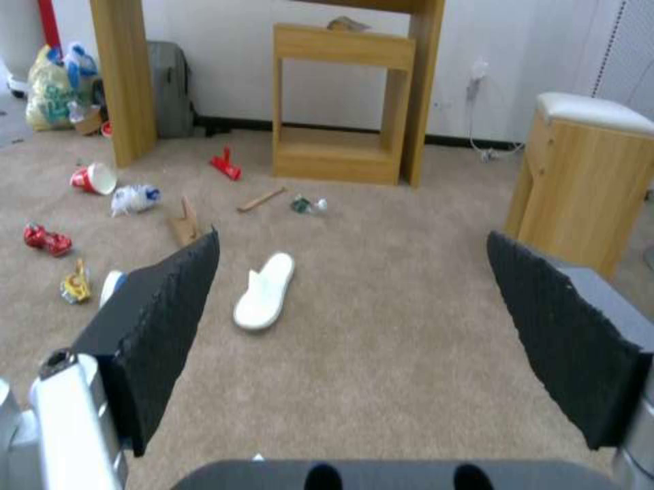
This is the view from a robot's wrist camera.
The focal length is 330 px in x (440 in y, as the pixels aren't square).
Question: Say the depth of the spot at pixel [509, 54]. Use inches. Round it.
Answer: 77

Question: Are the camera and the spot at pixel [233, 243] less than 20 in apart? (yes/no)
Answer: No.

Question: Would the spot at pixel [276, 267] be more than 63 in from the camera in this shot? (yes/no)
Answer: No.

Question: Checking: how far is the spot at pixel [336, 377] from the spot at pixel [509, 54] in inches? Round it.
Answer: 78

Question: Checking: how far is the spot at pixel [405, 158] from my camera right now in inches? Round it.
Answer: 63

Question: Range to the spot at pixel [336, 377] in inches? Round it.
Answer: 28

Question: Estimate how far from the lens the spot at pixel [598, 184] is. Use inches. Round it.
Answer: 32

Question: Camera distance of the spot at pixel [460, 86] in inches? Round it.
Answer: 80

